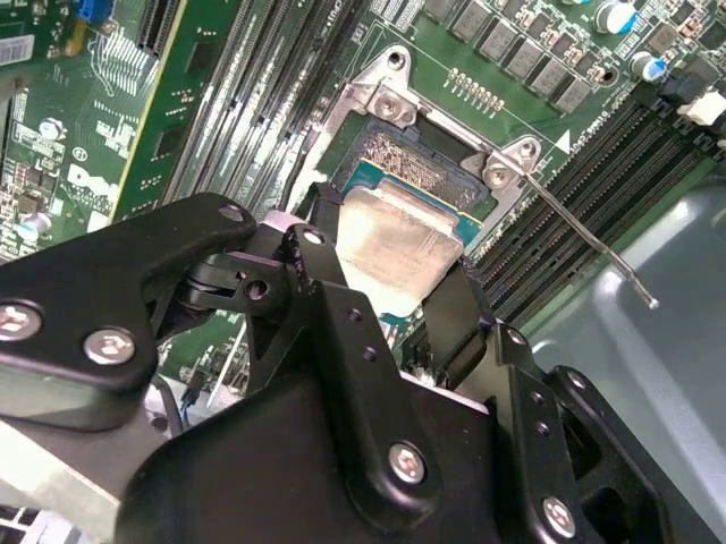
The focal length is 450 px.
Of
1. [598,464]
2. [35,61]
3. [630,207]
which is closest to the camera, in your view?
[598,464]

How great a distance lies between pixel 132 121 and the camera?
15.8 cm

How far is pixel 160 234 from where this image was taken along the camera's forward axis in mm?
85

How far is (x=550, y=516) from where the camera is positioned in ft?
0.22

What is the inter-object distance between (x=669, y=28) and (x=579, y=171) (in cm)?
4.9

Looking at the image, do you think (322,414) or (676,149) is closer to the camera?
(322,414)

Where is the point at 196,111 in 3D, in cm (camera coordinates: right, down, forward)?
(-5.5, -5.3, 15.0)

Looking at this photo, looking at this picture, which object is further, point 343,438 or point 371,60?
point 371,60

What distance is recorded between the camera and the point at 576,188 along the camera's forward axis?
0.548 feet

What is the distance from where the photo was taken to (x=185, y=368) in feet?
0.76

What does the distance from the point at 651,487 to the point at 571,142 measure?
11.4 cm

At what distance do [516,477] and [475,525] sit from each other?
0.033ft

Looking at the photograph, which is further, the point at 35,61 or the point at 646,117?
the point at 646,117

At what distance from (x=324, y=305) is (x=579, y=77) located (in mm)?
120

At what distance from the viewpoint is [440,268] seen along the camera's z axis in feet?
0.49

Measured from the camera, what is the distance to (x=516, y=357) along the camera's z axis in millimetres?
112

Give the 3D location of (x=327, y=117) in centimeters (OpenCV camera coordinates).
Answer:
(-1.1, -5.2, 15.4)

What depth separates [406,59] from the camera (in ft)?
0.47

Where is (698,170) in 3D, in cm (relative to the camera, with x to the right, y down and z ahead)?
(12.2, -3.6, 16.1)

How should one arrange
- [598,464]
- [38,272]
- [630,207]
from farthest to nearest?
[630,207] > [598,464] > [38,272]

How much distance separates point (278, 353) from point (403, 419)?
3.6cm

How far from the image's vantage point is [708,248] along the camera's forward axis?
156mm

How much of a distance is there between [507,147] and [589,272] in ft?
0.23
